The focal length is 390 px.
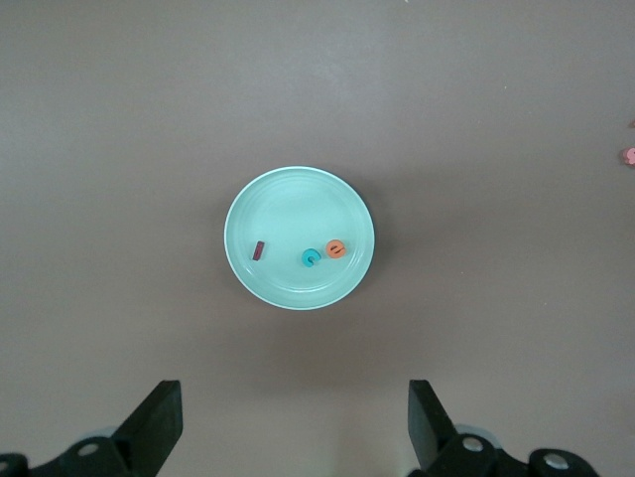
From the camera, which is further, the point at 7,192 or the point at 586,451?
the point at 586,451

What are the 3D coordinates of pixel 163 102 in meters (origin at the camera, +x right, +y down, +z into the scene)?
(-0.198, -0.176, 0.480)

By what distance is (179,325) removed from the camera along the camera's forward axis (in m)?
0.572

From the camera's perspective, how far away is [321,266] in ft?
1.750

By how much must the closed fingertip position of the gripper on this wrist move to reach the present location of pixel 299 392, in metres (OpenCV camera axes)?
(-0.023, 0.172, 0.439)

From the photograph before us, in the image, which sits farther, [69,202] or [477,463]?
[69,202]

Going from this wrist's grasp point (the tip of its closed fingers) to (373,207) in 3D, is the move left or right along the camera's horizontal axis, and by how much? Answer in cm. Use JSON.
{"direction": "right", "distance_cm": 8.1}

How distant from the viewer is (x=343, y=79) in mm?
468

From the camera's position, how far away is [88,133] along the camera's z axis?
493 mm

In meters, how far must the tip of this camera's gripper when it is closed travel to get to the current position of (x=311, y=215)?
0.364

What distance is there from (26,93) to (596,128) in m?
0.719

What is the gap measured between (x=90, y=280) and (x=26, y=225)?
11.3 centimetres

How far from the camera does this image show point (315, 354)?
1.910 ft

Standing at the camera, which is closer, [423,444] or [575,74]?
[423,444]

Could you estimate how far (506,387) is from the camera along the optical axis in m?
0.594

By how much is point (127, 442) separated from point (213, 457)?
62.7cm

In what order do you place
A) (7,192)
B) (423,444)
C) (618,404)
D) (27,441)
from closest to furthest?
1. (423,444)
2. (7,192)
3. (618,404)
4. (27,441)

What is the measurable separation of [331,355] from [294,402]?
10.7 cm

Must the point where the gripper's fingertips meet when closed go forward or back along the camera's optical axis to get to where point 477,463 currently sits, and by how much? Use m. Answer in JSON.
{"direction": "back", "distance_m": 0.068}

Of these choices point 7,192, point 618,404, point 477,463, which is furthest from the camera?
point 618,404

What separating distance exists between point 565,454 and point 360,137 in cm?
43.4

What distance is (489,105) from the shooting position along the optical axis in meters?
0.474

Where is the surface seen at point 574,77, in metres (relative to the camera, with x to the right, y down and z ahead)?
(0.308, -0.201, 0.462)

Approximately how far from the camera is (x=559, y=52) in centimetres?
45.4

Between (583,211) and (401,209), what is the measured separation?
0.802ft

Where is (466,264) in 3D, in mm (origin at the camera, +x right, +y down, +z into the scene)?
(204, 30, 535)

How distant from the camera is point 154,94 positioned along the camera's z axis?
1.566 ft
